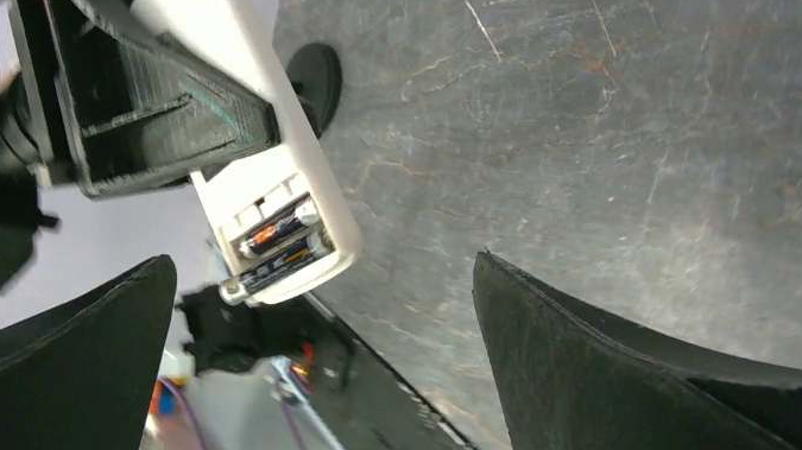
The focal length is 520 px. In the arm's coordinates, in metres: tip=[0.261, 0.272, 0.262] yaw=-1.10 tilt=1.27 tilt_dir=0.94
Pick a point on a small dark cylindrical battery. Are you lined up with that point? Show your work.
Small dark cylindrical battery: at (296, 219)
Where the gripper would land, going straight down: (682, 268)
Gap right in the picture ≈ -0.022 m
Gap up in the picture ≈ 0.016 m
Picture right, in the arm's axes = (cos(yaw), sin(yaw)) = (cos(-1.10), sin(-1.10)) = (0.454, -0.891)
Picture up, in the arm's axes = (-sin(yaw), cos(yaw)) = (0.891, 0.454)
Move = gap right × picture right + gap up × picture up = -0.022 × (0.454, -0.891) + 0.016 × (0.891, 0.454) = (0.004, 0.027) m
Goal = tip + move = (0.261, 0.272) + (0.004, 0.027) = (0.265, 0.299) m
Distance to move = √(0.004² + 0.027²) = 0.027 m
Lined up (within 0.02 m)? 0.027 ≥ 0.02, so no
